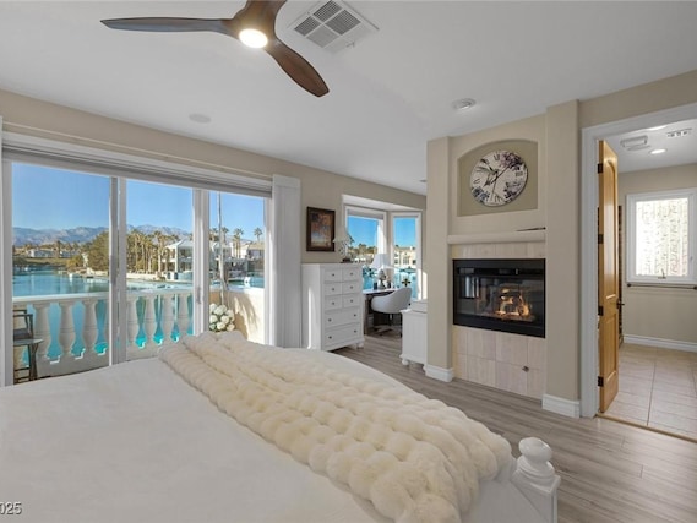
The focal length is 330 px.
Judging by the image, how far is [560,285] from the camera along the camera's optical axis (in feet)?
8.94

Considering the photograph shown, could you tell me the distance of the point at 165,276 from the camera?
345 centimetres

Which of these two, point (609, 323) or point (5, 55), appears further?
point (609, 323)

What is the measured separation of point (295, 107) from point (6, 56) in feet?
5.98

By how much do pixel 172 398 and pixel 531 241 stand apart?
9.59 ft

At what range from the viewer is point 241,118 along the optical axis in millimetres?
2952

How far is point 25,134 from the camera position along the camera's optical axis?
248 centimetres

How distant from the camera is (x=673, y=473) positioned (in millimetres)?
1942

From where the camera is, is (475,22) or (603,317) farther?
(603,317)

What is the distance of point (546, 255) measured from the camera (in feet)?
9.20

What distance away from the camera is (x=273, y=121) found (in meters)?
3.04

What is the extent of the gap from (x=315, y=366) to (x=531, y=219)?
8.17 feet

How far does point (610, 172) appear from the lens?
2.89 meters

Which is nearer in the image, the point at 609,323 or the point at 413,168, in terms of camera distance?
the point at 609,323

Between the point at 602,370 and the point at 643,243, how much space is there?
10.7ft

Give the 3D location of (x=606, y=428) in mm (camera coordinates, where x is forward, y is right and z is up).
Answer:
(2457, 1884, -1215)

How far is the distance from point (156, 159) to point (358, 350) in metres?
3.28

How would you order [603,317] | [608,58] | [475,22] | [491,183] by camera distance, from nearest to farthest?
[475,22]
[608,58]
[603,317]
[491,183]

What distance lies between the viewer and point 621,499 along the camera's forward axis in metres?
1.75

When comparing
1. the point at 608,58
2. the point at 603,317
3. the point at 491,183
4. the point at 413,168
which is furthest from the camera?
the point at 413,168

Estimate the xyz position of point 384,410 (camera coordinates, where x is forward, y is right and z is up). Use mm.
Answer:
(994, 105, -445)

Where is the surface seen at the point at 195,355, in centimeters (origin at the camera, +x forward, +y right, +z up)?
(176, -82, -50)

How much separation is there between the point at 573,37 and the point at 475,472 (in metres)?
2.29
